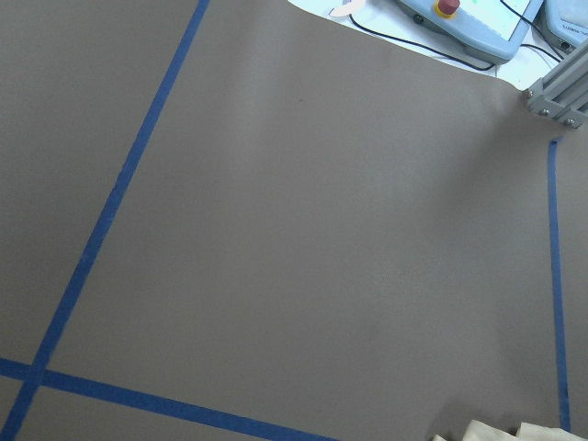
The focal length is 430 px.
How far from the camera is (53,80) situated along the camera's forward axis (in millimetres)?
352

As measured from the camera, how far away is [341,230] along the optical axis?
1.196 ft

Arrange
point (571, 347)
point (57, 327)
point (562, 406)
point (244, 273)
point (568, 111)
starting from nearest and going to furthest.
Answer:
point (57, 327), point (244, 273), point (562, 406), point (571, 347), point (568, 111)

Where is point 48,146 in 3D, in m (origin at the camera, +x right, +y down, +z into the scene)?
(-0.190, -0.059, 0.330)

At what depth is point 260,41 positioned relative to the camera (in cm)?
42.1

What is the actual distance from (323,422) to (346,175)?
204 millimetres

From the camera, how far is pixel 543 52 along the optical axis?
0.691 m

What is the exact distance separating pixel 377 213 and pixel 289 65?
170 millimetres

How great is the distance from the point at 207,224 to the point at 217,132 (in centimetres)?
8.6

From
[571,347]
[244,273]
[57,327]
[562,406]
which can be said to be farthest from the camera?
[571,347]

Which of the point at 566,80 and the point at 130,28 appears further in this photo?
the point at 566,80

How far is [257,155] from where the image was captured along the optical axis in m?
0.372

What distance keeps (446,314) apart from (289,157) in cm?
19.0

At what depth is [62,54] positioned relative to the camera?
0.363 m

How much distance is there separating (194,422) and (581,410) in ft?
1.035

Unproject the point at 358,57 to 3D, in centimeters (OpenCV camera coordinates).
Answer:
(6.7, -17.3, 44.5)

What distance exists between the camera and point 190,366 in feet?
0.972

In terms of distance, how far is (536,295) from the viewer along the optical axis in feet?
1.271

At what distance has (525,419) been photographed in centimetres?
34.0

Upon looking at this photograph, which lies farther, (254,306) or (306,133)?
(306,133)

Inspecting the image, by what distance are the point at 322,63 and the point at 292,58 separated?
30mm

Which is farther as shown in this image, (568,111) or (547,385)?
(568,111)

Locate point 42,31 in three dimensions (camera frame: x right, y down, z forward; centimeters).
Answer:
(-21.7, -16.5, 36.6)
